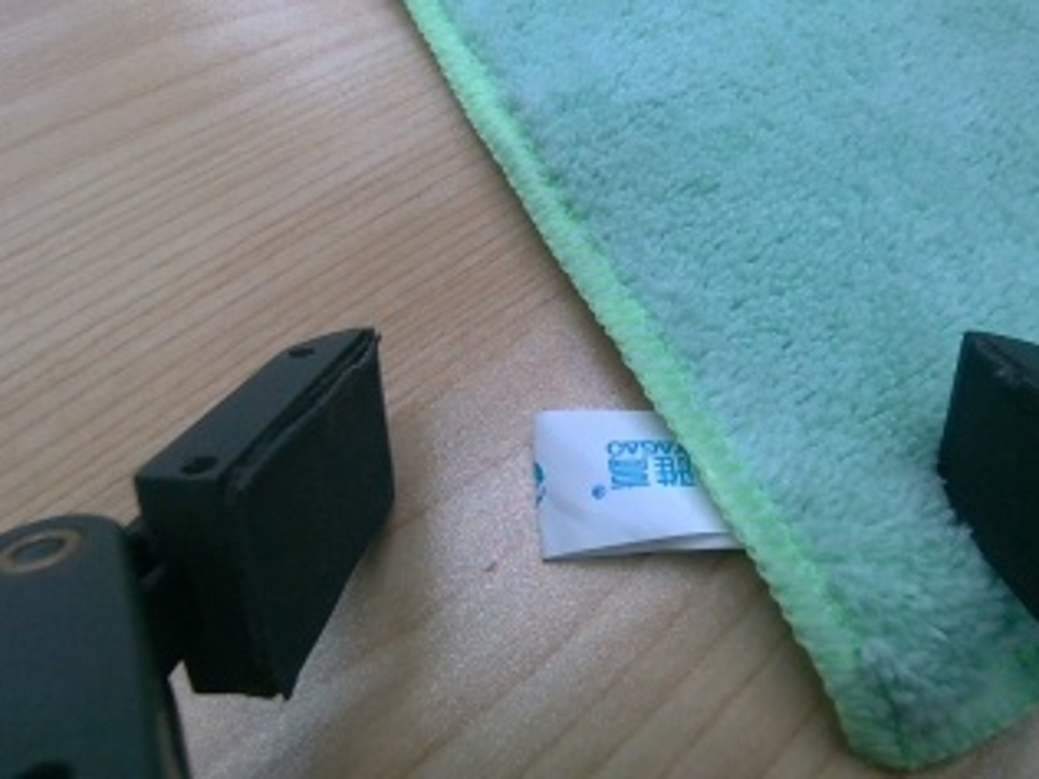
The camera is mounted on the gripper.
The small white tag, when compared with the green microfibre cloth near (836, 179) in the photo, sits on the left.
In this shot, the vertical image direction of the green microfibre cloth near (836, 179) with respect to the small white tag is up.
